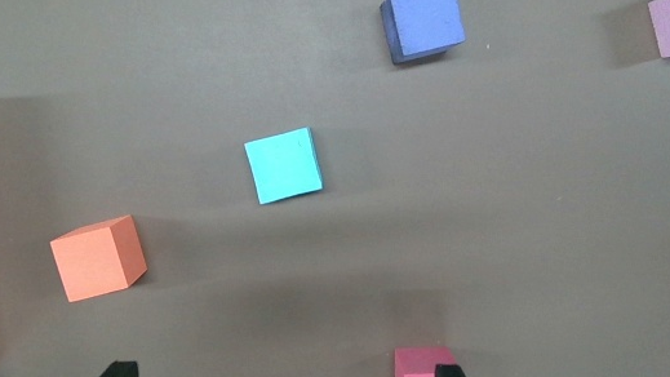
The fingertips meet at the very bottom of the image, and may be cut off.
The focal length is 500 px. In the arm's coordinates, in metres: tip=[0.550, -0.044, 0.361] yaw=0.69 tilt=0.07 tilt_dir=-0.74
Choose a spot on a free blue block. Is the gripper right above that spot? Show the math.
Free blue block: pixel (421, 13)
Going straight down, the gripper lands at: (307, 190)
Offset right in the image ≈ 0.107 m
Offset up in the image ≈ 0.170 m
Image right, in the arm's axes = (cos(yaw), sin(yaw)) = (cos(0.69), sin(0.69)) = (0.771, 0.637)
Image up, in the arm's axes = (-sin(yaw), cos(yaw)) = (-0.637, 0.771)
Move = offset right * image right + offset up * image up = 0.107 * (0.771, 0.637) + 0.170 * (-0.637, 0.771) = (-0.026, 0.199) m
Target = tip + move = (0.550, -0.044) + (-0.026, 0.199) = (0.524, 0.155) m
Length of the move = sqrt((-0.026)^2 + 0.199^2) = 0.201 m
Lined up (within 0.02 m)? 0.201 >= 0.02, so no
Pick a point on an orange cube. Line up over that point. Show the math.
Orange cube: pixel (100, 257)
Going straight down, the gripper lands at: (307, 190)
Offset right in the image ≈ -0.197 m
Offset up in the image ≈ -0.050 m
Image right, in the arm's axes = (cos(yaw), sin(yaw)) = (cos(0.69), sin(0.69)) = (0.771, 0.637)
Image up, in the arm's axes = (-sin(yaw), cos(yaw)) = (-0.637, 0.771)
Move = offset right * image right + offset up * image up = -0.197 * (0.771, 0.637) + (-0.050) * (-0.637, 0.771) = (-0.120, -0.164) m
Target = tip + move = (0.550, -0.044) + (-0.120, -0.164) = (0.430, -0.208) m
Length of the move = sqrt((-0.120)^2 + (-0.164)^2) = 0.203 m
Lined up before moving (within 0.02 m)? 0.203 >= 0.02, so no
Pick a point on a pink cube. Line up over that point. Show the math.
Pink cube: pixel (415, 364)
Going straight down, the gripper lands at: (307, 190)
Offset right in the image ≈ 0.109 m
Offset up in the image ≈ -0.179 m
Image right, in the arm's axes = (cos(yaw), sin(yaw)) = (cos(0.69), sin(0.69)) = (0.771, 0.637)
Image up, in the arm's axes = (-sin(yaw), cos(yaw)) = (-0.637, 0.771)
Move = offset right * image right + offset up * image up = 0.109 * (0.771, 0.637) + (-0.179) * (-0.637, 0.771) = (0.198, -0.069) m
Target = tip + move = (0.550, -0.044) + (0.198, -0.069) = (0.748, -0.113) m
Length of the move = sqrt(0.198^2 + (-0.069)^2) = 0.210 m
Lined up before moving (within 0.02 m)? 0.210 >= 0.02, so no
